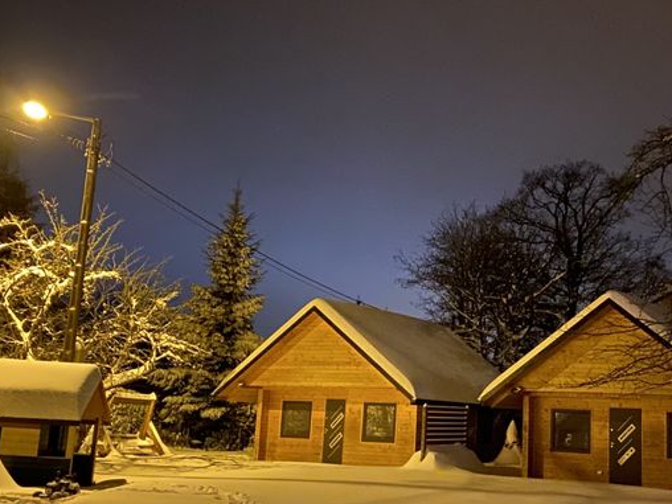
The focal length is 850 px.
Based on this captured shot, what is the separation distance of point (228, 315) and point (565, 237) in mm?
17548

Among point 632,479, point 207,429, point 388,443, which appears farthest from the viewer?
point 207,429

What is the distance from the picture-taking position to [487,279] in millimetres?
43961

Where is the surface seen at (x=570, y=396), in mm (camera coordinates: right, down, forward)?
(7332, 4526, 25817)

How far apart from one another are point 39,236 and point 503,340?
2261 centimetres

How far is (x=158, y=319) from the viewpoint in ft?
114

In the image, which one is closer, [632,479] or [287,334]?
[632,479]

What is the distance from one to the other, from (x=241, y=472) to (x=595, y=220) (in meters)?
25.1

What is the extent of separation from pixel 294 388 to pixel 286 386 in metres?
0.31

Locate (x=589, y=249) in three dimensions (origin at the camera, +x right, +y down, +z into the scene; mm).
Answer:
(13019, -109, 42297)

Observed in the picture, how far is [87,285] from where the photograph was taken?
3165 cm

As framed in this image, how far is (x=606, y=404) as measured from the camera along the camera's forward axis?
82.9ft

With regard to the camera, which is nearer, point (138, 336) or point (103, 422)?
point (103, 422)

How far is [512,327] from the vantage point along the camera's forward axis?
42.9 m

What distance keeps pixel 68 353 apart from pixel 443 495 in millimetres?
8847

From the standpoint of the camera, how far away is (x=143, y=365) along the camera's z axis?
3112 cm

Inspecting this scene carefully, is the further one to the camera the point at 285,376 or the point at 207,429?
the point at 207,429

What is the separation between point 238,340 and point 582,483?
22.8 meters

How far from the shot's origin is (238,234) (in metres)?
43.8

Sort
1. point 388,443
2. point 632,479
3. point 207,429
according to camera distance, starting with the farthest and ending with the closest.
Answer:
point 207,429, point 388,443, point 632,479

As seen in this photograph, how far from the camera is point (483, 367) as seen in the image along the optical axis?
120 feet

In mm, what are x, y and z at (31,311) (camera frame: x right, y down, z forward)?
(-11726, 2325, 35226)

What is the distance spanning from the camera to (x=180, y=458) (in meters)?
30.9
